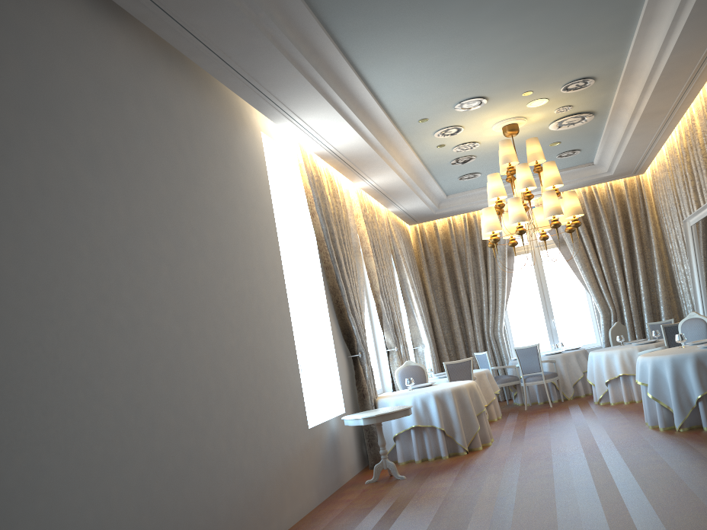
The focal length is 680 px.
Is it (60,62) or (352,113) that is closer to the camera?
(60,62)

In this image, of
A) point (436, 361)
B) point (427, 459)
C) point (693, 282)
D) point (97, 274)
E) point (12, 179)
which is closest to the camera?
point (12, 179)

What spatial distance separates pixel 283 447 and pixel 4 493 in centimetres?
341

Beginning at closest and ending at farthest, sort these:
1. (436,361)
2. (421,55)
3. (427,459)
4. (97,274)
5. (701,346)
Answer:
(97,274), (421,55), (701,346), (427,459), (436,361)

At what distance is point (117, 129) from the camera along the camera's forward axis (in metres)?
4.74

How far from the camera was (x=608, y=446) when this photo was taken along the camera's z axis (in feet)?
23.8

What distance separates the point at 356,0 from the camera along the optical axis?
5638 mm

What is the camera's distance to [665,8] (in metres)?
6.61

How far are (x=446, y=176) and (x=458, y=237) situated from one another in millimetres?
2926

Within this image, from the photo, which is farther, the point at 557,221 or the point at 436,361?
the point at 436,361

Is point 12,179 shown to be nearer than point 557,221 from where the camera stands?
Yes

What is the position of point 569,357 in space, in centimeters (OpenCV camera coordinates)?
(397, 170, 1235)

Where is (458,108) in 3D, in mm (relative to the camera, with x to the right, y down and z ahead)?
(1342, -2004, 8630)

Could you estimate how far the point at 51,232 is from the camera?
12.7 feet

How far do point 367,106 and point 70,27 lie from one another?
159 inches

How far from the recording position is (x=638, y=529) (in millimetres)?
4353

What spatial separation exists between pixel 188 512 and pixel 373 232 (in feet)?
24.0

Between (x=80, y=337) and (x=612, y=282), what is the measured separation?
11901mm

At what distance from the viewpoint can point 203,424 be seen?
5049 millimetres

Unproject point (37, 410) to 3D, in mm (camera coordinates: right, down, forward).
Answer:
(-1615, 743, 3482)

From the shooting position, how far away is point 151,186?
16.5ft

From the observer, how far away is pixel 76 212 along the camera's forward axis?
412 cm

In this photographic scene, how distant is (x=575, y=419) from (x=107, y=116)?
303 inches
